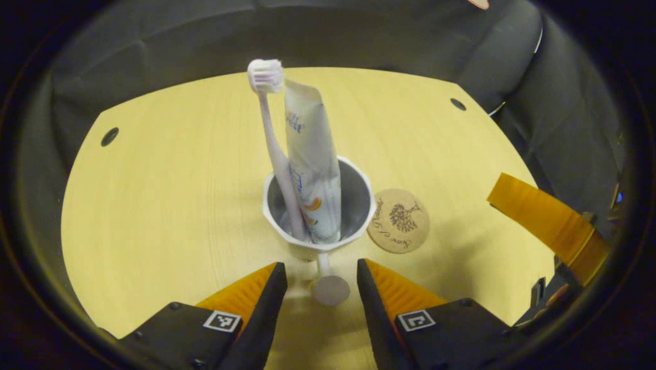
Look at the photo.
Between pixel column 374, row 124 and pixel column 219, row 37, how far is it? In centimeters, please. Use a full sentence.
Measured in 3D, the distance from pixel column 219, row 37 to pixel column 374, row 124 is 39.1 cm.
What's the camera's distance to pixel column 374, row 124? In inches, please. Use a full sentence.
Measured from the camera, pixel column 374, row 124 is 12.7 in away.
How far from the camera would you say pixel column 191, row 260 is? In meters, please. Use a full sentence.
Pixel column 191, row 260 is at a depth of 0.174 m.
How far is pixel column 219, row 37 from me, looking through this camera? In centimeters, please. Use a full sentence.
From where the picture was taken, pixel column 219, row 37 is about 26.6 cm away.
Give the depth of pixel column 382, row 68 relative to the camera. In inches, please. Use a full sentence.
Along the camera's viewing axis, pixel column 382, row 68 is 17.0 in out.
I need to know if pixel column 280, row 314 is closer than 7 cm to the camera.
No.
